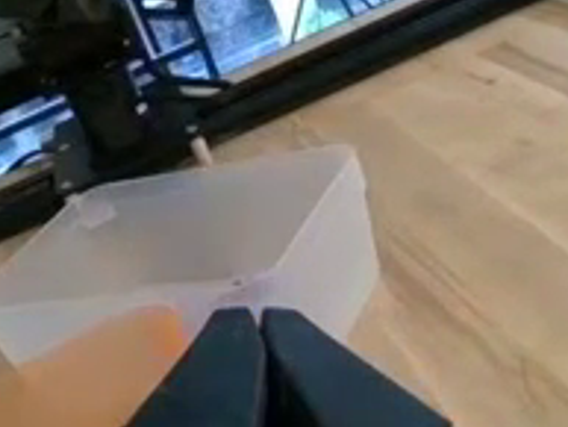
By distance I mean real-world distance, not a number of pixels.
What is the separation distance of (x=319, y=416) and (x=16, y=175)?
0.81 m

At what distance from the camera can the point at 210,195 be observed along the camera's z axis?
1.754 ft

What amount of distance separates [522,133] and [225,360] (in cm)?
51.2

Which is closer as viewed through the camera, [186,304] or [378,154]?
[186,304]

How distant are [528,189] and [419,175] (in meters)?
0.08

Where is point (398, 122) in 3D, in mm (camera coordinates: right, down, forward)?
(77, -63, 668)

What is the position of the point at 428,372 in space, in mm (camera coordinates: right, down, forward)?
(58, 66, 408)

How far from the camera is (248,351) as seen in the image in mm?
92

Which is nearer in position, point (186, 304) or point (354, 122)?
point (186, 304)

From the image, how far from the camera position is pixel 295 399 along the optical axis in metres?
0.08

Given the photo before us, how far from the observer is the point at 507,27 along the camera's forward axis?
0.75m

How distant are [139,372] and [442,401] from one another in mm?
120

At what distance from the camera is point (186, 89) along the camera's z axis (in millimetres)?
813

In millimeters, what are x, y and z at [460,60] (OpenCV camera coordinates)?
(129, -115, 728)

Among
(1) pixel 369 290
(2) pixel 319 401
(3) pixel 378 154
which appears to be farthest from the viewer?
(3) pixel 378 154

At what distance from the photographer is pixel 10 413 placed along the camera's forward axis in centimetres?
37.2

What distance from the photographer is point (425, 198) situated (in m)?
0.55

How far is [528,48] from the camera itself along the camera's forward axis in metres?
0.70

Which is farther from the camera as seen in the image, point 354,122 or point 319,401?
point 354,122

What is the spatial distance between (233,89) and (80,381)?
463 mm

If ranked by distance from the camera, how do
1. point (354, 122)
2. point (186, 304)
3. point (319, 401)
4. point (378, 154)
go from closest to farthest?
1. point (319, 401)
2. point (186, 304)
3. point (378, 154)
4. point (354, 122)

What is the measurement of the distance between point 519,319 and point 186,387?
1.164 ft

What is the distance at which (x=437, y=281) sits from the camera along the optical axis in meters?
0.47
